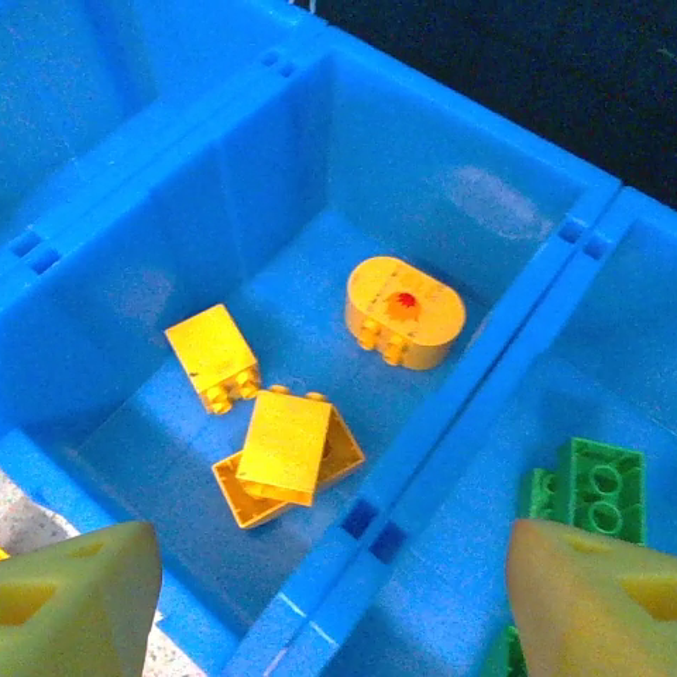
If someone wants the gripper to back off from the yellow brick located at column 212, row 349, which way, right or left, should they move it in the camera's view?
right
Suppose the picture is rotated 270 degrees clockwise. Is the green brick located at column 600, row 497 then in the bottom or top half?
top
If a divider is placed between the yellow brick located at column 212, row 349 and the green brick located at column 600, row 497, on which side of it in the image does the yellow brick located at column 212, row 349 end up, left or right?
left
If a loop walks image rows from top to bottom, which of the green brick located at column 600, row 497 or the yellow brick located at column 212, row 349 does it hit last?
the green brick
